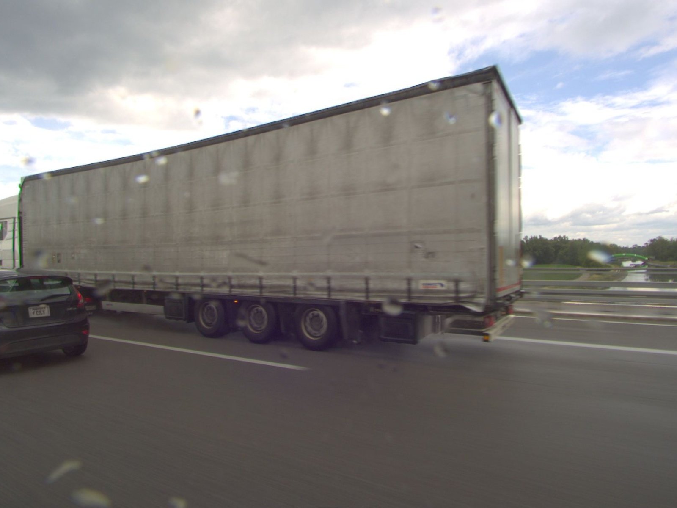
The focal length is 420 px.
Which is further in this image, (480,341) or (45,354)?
(480,341)

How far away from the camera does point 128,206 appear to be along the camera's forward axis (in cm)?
976

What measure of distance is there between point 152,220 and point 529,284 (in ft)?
25.6

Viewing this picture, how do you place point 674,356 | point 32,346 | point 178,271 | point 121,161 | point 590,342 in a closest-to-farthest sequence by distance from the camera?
1. point 32,346
2. point 674,356
3. point 590,342
4. point 178,271
5. point 121,161

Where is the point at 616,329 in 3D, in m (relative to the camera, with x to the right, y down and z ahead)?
(6.17, 1.62, 9.36)

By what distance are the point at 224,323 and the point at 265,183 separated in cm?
273

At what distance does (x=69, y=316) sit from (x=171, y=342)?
111 inches

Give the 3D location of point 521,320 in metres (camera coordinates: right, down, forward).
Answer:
(2.44, 0.85, 5.57)

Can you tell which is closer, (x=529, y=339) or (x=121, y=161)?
(x=529, y=339)

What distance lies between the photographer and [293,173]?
732 cm

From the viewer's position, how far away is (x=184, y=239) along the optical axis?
878cm

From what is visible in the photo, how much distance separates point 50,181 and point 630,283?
16.5 m

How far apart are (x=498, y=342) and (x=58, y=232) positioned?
1157 cm

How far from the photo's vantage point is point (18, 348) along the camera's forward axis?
187 inches

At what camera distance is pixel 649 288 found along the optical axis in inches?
455

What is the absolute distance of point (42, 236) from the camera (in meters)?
11.8

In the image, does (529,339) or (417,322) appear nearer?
(529,339)

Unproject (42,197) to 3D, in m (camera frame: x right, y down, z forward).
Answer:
(-8.53, -1.55, 11.78)

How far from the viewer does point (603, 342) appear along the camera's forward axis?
7.80 meters

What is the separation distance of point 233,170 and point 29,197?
28.4 feet

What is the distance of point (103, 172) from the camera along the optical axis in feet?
34.0

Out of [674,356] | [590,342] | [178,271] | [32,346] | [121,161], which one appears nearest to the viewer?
[32,346]

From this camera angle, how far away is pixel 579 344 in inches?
298
